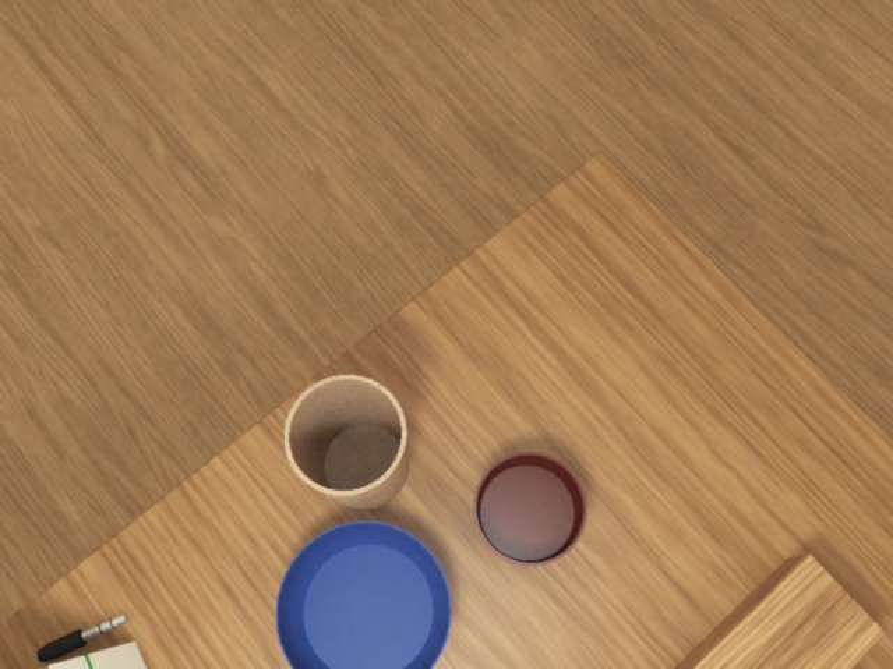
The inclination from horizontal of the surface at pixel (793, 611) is 0°.
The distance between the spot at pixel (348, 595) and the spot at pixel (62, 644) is 7 in.
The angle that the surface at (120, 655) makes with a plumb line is 16°.
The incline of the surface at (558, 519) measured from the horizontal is 0°.
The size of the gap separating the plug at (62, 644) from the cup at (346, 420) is 6 in.
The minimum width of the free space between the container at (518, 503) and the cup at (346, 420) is 2 in.
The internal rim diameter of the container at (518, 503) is 3 in.
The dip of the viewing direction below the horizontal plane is 73°.
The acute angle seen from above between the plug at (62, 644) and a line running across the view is 24°.
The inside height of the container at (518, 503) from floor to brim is 1 in.
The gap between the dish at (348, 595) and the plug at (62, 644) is 4 in.
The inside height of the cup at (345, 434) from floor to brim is 4 in.
